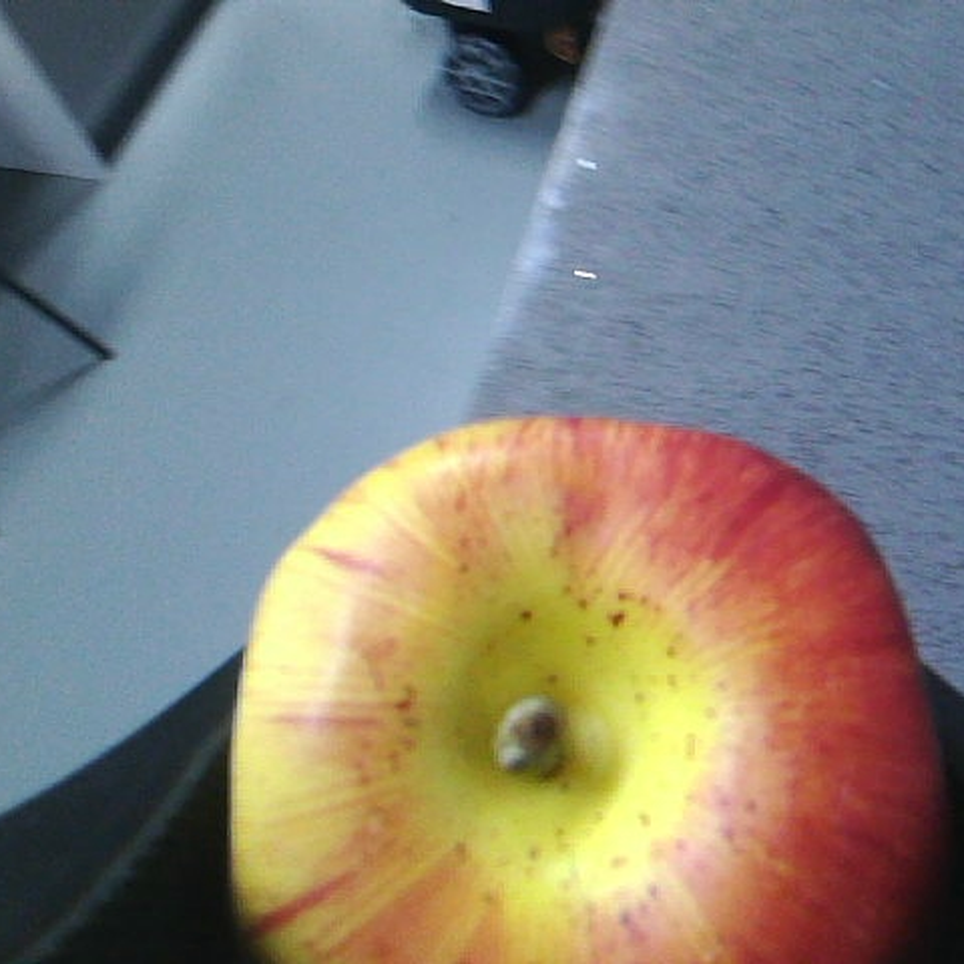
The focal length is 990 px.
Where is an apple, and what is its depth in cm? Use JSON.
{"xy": [583, 703], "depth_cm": 8.8}
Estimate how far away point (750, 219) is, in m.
0.57
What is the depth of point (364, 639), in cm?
8.5
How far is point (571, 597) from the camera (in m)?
0.09
